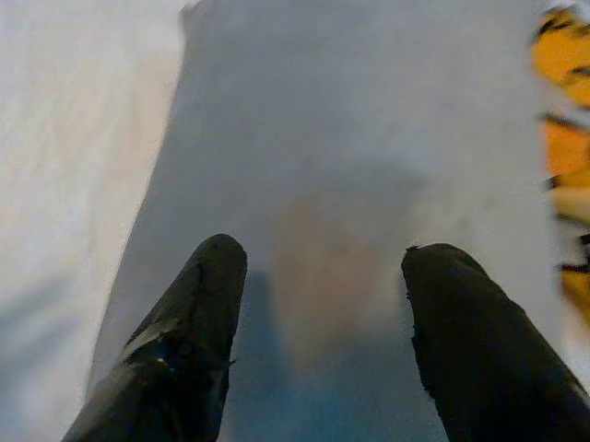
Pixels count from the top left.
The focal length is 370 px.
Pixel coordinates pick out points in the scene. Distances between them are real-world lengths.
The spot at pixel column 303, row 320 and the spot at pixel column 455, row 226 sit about 0.067 m from each other.
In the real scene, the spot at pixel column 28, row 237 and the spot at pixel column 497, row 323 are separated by 0.345 m, point to point.
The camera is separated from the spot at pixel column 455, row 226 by 0.137 m.
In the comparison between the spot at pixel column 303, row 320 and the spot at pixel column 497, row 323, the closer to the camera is the spot at pixel column 497, row 323.
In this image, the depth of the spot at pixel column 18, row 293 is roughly 0.286 m.
